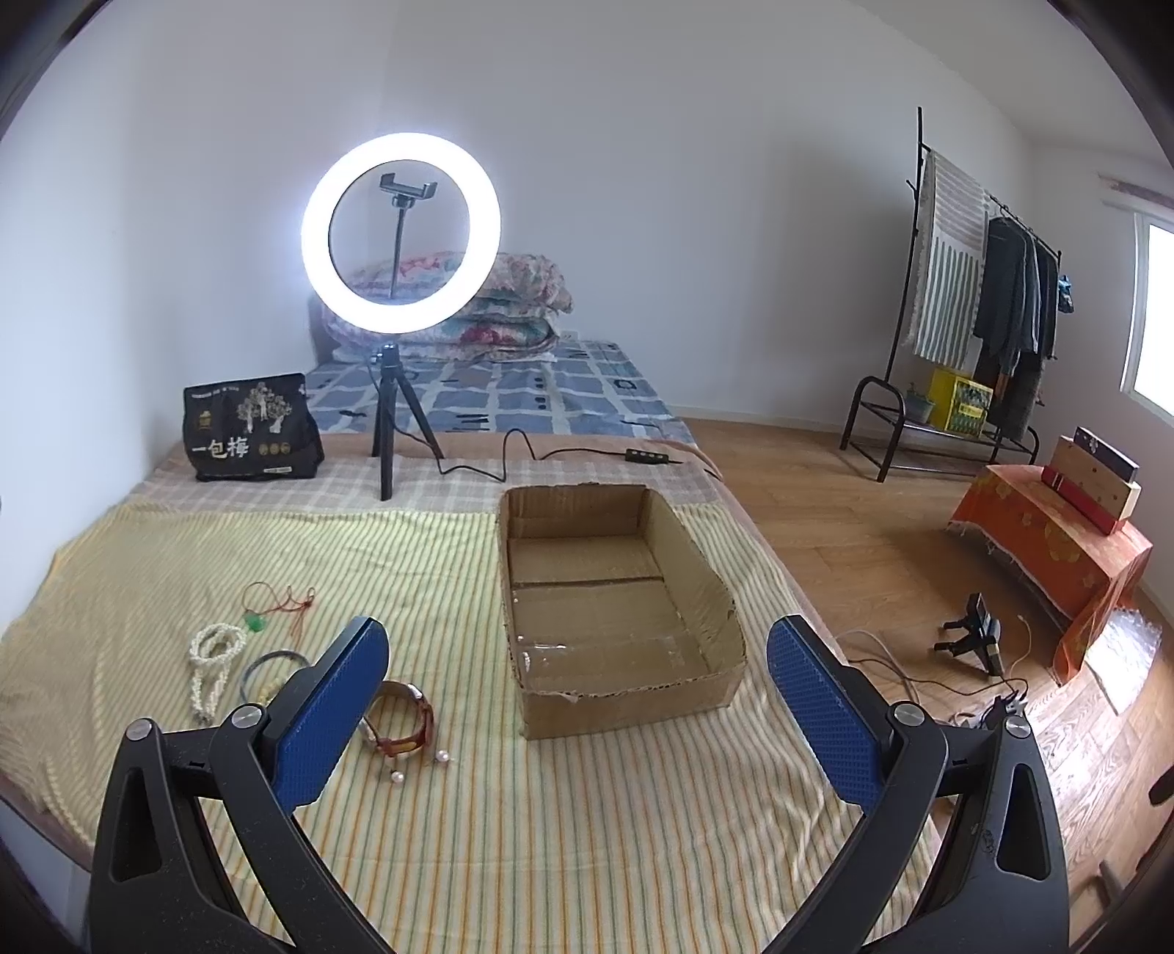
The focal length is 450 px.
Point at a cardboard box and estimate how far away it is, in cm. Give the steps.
Location: (621, 624)
Edge pixels: (506, 616), (726, 588)
Apparent span = sqrt((726 - 506)^2 + (616 - 588)^2) = 222 px
True span ≈ 19.2 cm
Distance from the camera = focal length * true span / apparent span = 450 * 19.2 / 222 = 38.9 cm
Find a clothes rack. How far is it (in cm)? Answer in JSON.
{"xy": [878, 409], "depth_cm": 165.3}
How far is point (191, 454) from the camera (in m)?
0.507
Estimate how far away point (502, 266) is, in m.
1.154
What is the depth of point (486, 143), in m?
1.316
